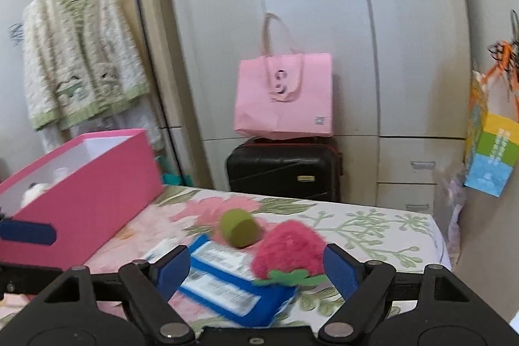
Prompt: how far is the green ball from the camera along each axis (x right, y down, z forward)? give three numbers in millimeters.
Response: (-18, 40, 283)

